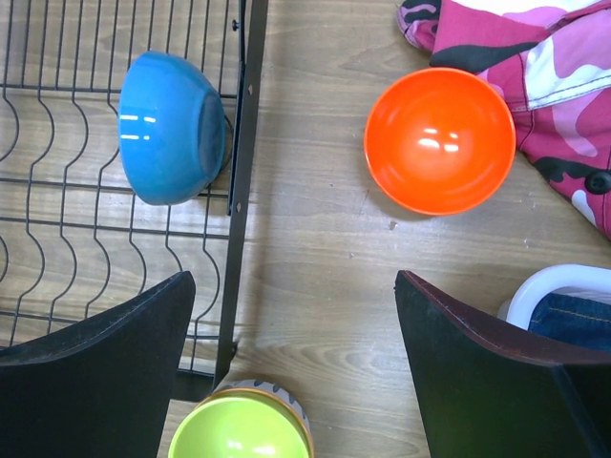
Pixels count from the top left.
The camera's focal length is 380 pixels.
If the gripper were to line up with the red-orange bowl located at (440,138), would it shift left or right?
right
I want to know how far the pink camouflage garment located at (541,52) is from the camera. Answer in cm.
26.3 cm
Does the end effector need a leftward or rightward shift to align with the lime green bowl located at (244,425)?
left
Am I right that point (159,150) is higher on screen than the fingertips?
yes
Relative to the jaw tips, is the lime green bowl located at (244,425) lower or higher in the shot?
lower
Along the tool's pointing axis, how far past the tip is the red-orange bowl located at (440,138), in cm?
17.4 cm
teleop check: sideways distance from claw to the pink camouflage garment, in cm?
17.3 cm right
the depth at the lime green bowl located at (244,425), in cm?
30.4 cm
